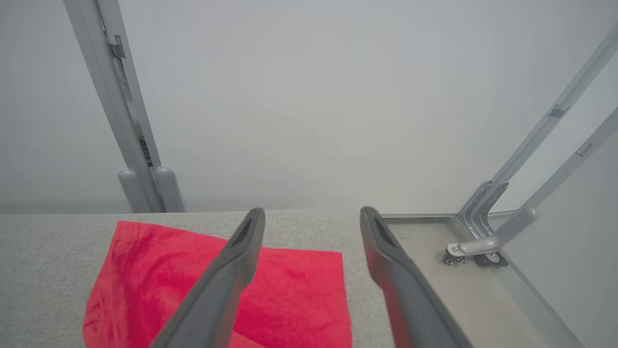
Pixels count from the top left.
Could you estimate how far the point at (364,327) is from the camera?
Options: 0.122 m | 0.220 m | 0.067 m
0.220 m
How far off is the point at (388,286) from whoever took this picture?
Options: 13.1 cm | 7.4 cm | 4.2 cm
7.4 cm
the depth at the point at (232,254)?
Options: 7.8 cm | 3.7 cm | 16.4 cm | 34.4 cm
7.8 cm
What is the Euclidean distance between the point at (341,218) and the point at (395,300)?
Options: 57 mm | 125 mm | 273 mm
273 mm
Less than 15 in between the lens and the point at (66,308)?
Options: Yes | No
Yes
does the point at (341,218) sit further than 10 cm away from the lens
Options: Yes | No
Yes
